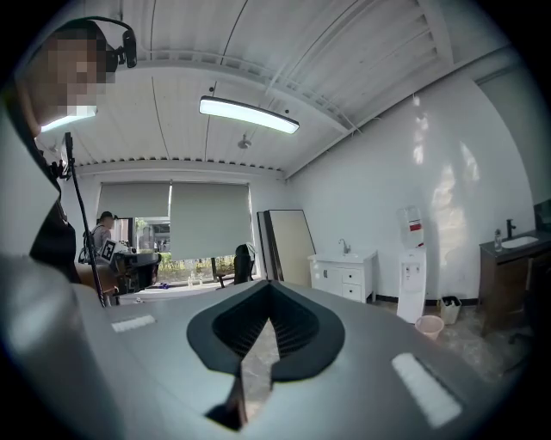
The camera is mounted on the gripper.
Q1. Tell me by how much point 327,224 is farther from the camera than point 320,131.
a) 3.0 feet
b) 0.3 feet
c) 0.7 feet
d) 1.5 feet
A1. d)

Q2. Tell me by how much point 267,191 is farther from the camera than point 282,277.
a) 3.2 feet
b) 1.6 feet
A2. a)

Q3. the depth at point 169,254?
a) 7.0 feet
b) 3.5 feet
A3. a)

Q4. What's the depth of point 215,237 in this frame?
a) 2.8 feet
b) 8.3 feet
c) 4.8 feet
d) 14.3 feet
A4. b)

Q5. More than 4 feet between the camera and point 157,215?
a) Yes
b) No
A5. a)

